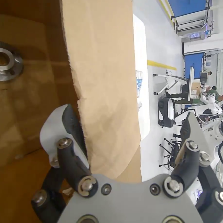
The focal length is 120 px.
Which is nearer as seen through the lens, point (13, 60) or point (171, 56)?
point (13, 60)

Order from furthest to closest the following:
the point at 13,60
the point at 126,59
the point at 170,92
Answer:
1. the point at 170,92
2. the point at 13,60
3. the point at 126,59

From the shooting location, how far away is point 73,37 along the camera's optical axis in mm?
88

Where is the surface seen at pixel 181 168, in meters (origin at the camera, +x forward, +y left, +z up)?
(0.065, -0.042, -0.035)

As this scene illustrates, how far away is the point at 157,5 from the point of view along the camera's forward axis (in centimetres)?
227.8

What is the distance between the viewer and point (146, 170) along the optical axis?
7.907 feet

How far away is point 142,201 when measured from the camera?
5.4 centimetres

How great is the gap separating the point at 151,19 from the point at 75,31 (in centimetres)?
284.7

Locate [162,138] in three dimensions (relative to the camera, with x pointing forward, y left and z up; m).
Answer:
(3.085, -1.409, -0.753)

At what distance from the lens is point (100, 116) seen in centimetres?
11.7

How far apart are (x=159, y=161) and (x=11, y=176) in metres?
3.40

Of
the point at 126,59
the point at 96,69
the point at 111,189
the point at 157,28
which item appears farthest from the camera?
the point at 157,28

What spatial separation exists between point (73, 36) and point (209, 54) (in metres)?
6.01

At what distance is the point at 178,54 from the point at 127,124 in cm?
496.0

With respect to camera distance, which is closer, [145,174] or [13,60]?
[13,60]

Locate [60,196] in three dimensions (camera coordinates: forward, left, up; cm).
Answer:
(8.3, 3.4, -5.8)

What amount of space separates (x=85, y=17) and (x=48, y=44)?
0.17m

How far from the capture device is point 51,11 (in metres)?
0.17

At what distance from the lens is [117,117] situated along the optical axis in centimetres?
14.1

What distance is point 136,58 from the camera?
510 mm

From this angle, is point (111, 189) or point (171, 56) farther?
point (171, 56)

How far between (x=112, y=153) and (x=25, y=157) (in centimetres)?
16.2

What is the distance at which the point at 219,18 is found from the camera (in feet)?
11.31
